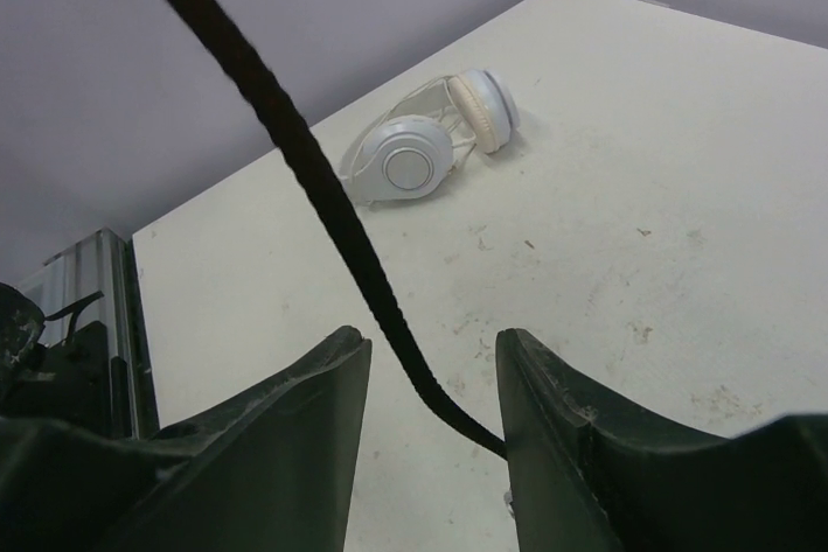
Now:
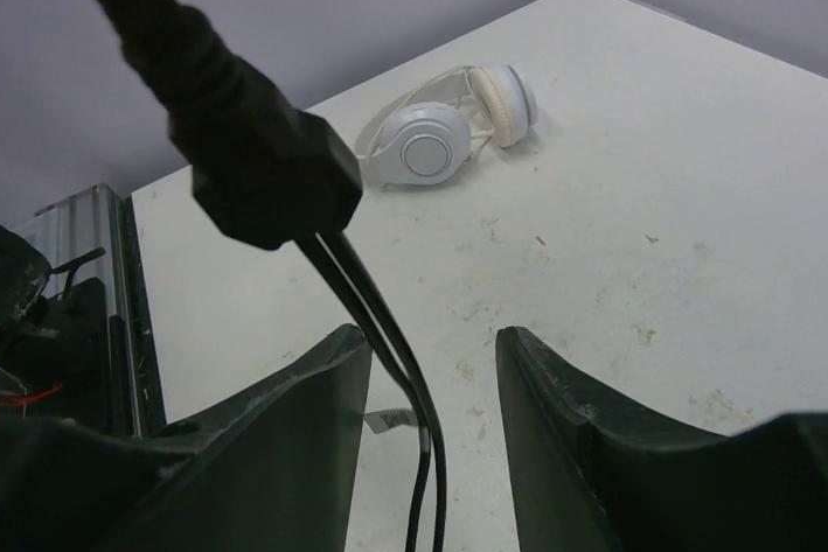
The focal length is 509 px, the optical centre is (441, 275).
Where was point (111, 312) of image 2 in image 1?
[113, 353]
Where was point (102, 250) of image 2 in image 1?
[100, 293]
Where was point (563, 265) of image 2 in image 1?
[553, 267]
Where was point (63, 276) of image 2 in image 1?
[64, 322]
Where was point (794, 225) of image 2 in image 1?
[794, 203]
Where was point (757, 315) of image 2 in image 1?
[760, 302]
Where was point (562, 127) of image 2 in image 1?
[547, 127]
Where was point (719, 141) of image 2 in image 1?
[710, 124]
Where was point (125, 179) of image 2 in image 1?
[126, 221]
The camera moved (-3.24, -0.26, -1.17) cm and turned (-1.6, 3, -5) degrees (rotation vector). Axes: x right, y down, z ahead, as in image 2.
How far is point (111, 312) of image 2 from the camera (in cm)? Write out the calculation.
In image 1: (113, 353)
Lens distortion: small
Corrected for the turn = (113, 353) rotated by (1.6, -3, 5) degrees = (70, 310)
Parallax in x = 70 − 111 = -41 px
Pixels from centre = 70 − 441 = -371 px
Depth = (focal length × move right − pixels from centre × move ahead) / parallax = (509 × (-3.24) − (-371) × (-1.17)) / (-41) = (-1649.16 − 434.07) / (-41) = -2083.23 / (-41) = 50.8 cm
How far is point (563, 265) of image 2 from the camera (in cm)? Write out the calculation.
In image 1: (553, 267)
Lens distortion: small
Corrected for the turn = (553, 267) rotated by (1.6, -3, 5) degrees = (526, 261)
Parallax in x = 526 − 563 = -37 px
Pixels from centre = 526 − 441 = 85 px
Depth = (focal length × move right − pixels from centre × move ahead) / parallax = (509 × (-3.24) − 85 × (-1.17)) / (-37) = (-1649.16 − (-99.45)) / (-37) = -1549.71 / (-37) = 41.9 cm
